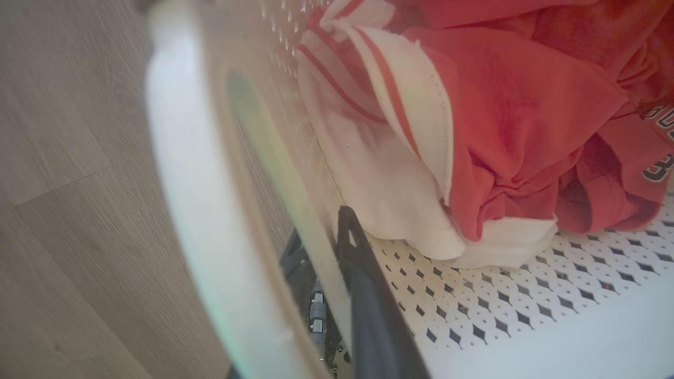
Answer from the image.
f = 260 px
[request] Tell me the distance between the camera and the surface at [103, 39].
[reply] 35 centimetres.
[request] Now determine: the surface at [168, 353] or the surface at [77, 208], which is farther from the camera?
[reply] The surface at [168, 353].
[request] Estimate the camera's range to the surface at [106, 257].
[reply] 45 centimetres.
